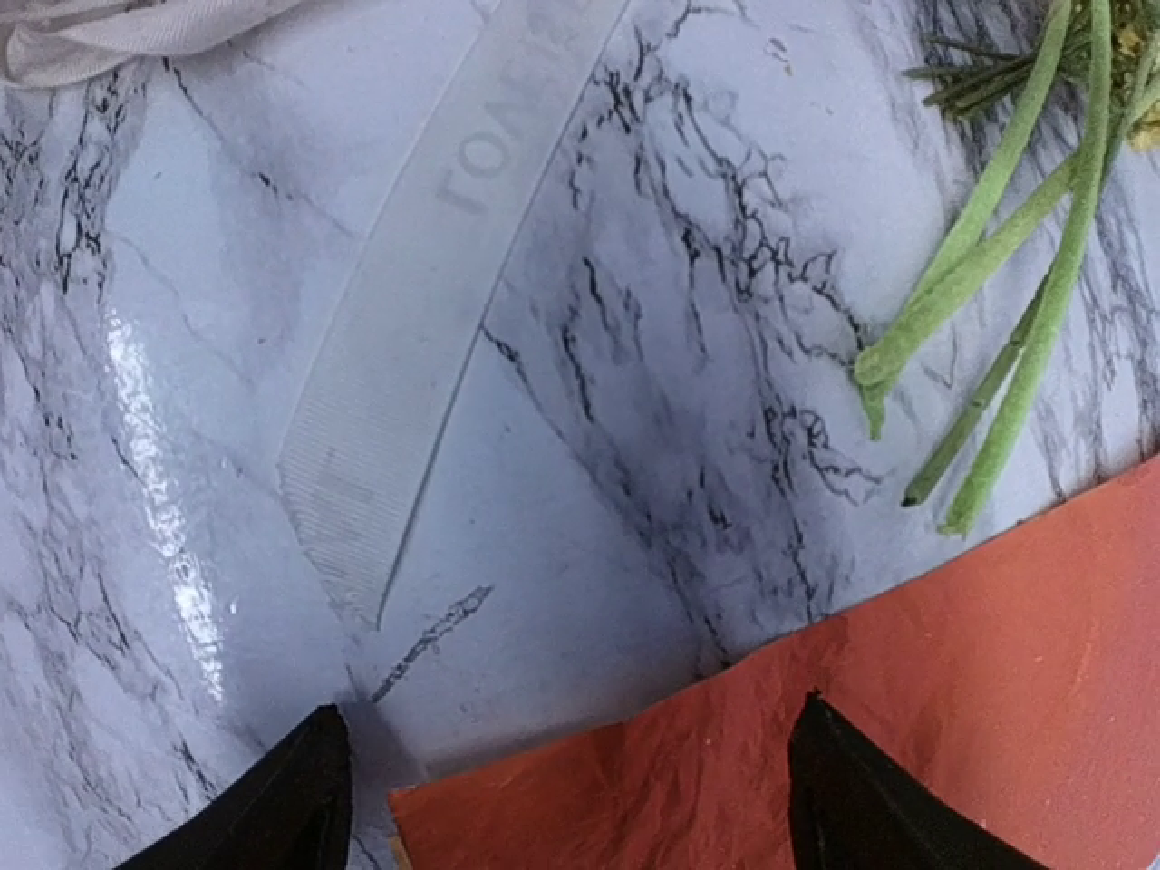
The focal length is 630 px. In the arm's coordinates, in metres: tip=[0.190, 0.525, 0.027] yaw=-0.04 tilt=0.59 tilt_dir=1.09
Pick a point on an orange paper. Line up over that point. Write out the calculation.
Orange paper: at (1005, 671)
Going straight down, the gripper lands at: (554, 723)
Gap right in the picture ≈ 0.130 m
Gap up in the picture ≈ -0.014 m, ignoring height (the point only appears above the landing spot because of the viewpoint)
Picture right, in the arm's axes = (cos(yaw), sin(yaw)) = (cos(-0.04), sin(-0.04)) = (0.999, -0.040)
Picture up, in the arm's axes = (-sin(yaw), cos(yaw)) = (0.040, 0.999)
Move = gap right * picture right + gap up * picture up = 0.130 * (0.999, -0.040) + (-0.014) * (0.040, 0.999) = (0.129, -0.019) m
New position = tip + move = (0.190, 0.525) + (0.129, -0.019) = (0.319, 0.506) m
Length of the move = sqrt(0.129^2 + (-0.019)^2) = 0.130 m
Lined up before the move (within 0.02 m)? 0.130 >= 0.02, so no
